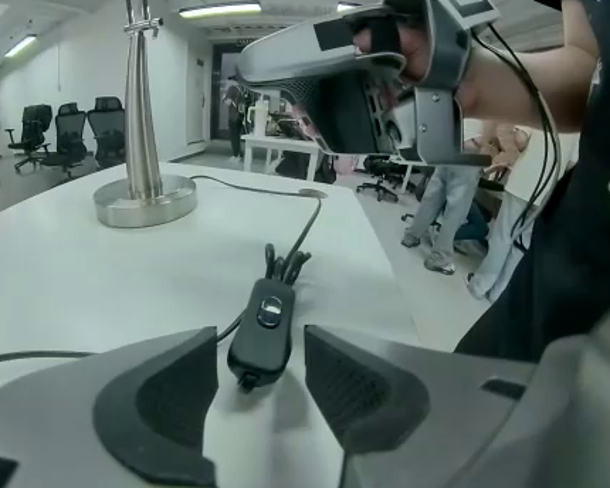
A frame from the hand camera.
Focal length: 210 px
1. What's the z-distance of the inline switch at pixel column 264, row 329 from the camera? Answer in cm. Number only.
10.2
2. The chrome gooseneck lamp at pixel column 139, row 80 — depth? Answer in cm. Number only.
16.2
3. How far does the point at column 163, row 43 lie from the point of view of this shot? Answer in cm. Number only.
195.8
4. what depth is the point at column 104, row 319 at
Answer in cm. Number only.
10.5
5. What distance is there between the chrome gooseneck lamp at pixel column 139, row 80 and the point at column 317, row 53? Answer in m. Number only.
0.226
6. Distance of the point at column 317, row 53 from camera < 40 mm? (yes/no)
no
